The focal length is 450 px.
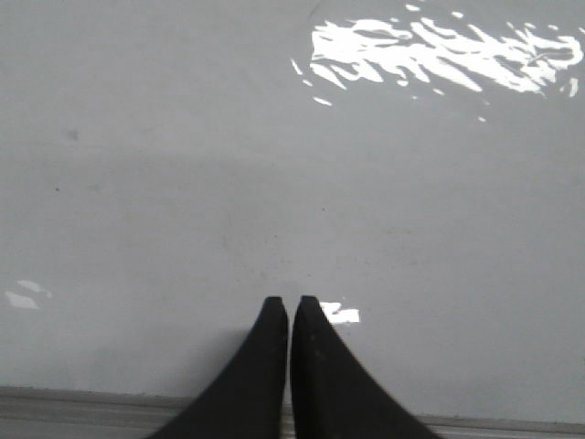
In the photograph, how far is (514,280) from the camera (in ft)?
0.459

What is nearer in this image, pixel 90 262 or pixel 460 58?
pixel 90 262

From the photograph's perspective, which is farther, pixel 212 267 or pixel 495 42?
pixel 495 42

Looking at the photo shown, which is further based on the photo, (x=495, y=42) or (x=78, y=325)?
(x=495, y=42)

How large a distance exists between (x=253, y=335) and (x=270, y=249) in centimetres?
4.8

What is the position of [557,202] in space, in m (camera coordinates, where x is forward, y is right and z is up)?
(0.145, 0.084, 0.000)

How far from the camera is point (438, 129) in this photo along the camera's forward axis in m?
0.147

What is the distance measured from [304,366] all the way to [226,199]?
0.217 ft

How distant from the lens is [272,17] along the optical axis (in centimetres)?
15.0

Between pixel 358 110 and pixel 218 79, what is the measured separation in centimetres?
4.6

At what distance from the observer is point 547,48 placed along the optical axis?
0.158 meters

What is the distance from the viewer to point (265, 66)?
147 mm

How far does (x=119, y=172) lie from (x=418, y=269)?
3.80 inches

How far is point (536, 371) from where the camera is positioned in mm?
137

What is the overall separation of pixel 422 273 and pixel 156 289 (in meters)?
0.081

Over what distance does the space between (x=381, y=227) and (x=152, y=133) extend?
0.254 ft

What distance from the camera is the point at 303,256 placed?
0.138 metres

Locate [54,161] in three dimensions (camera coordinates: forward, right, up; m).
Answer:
(0.139, -0.073, 0.012)

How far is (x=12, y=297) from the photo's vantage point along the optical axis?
13.2 centimetres

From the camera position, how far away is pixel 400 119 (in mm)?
146

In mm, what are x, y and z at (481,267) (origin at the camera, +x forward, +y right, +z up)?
(140, 58, -20)
